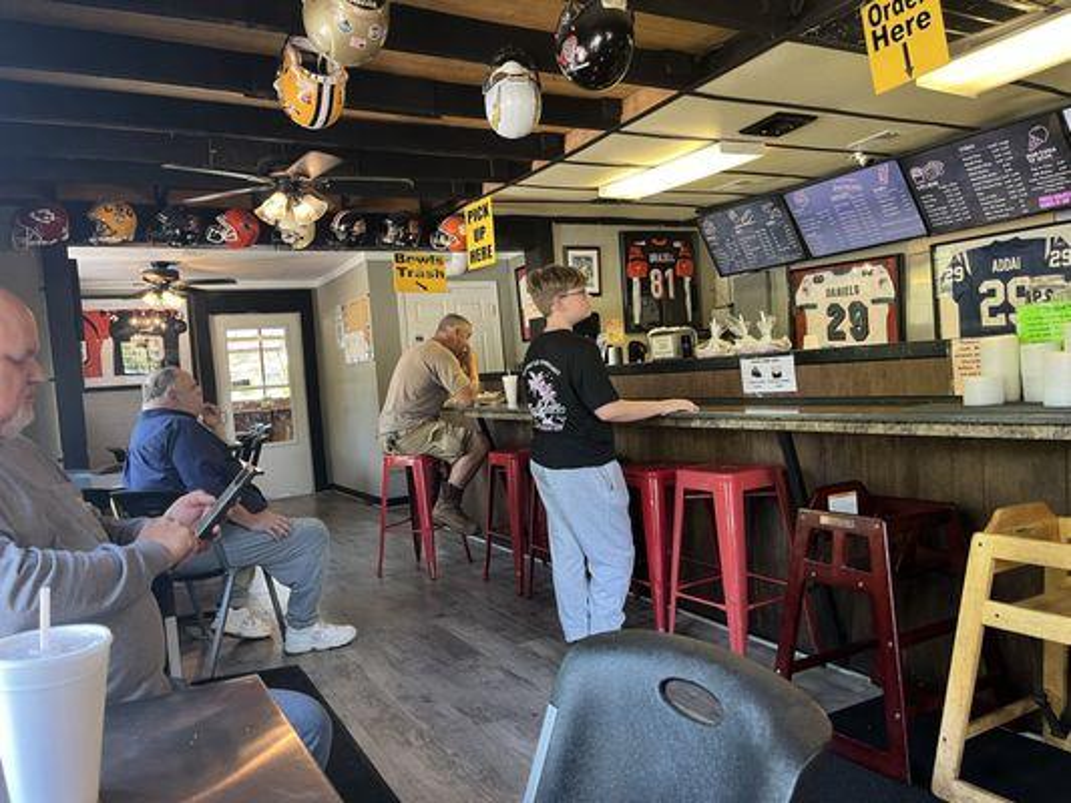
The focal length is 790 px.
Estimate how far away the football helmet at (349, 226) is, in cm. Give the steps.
Opposite edges: (330, 228), (369, 228)
Actual size ≈ 26.9 cm
Apparent size = 369 - 330 = 39 px
Depth = focal length * actual size / apparent size = 790 * 26.9 / 39 = 544.9 cm
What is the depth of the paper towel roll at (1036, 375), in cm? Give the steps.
Opposite edges: (1038, 342), (1038, 402)
Actual size ≈ 16.5 cm
Apparent size = 402 - 342 = 60 px
Depth = focal length * actual size / apparent size = 790 * 16.5 / 60 = 217.2 cm
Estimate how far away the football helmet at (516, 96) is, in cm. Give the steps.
Opposite edges: (512, 53), (512, 140)
Actual size ≈ 30.3 cm
Apparent size = 140 - 53 = 87 px
Depth = focal length * actual size / apparent size = 790 * 30.3 / 87 = 275.1 cm
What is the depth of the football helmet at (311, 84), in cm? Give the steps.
Opposite edges: (306, 39), (306, 129)
Actual size ≈ 31.2 cm
Apparent size = 129 - 39 = 90 px
Depth = focal length * actual size / apparent size = 790 * 31.2 / 90 = 273.9 cm
